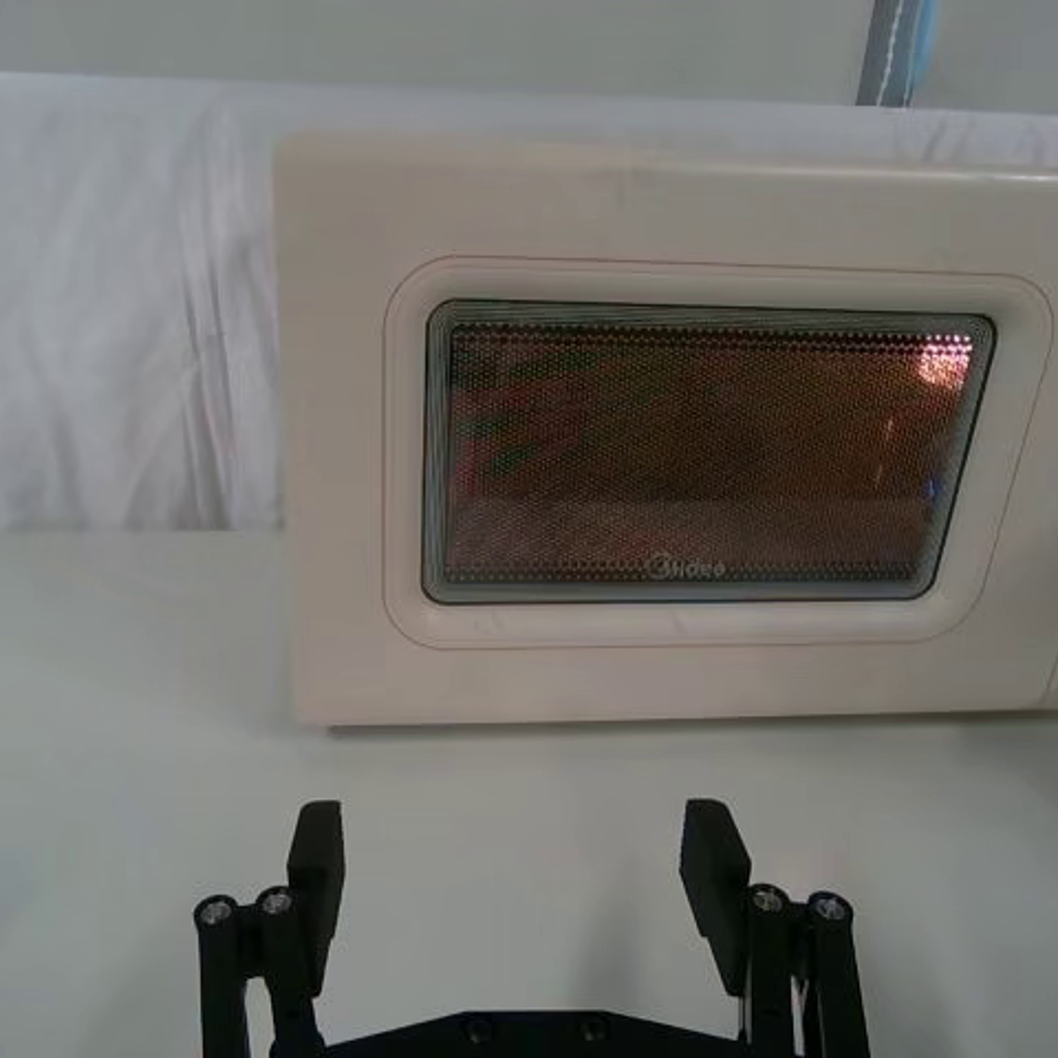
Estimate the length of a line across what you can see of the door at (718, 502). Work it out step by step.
True size ≈ 23.0 cm
Edges: (713, 164), (722, 715)
Size in pixels = sqrt((722 - 713)^2 + (715 - 164)^2) = 551 px
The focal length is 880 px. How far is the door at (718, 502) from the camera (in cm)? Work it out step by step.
Distance from the camera = focal length * true size / size in pixels = 880 * 23.0 / 551 = 36.7 cm
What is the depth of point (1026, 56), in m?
0.853
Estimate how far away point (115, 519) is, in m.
0.671
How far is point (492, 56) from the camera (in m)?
0.820
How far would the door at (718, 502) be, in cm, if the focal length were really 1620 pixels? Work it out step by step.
Distance from the camera = focal length * true size / size in pixels = 1620 * 23.0 / 551 = 67.6 cm
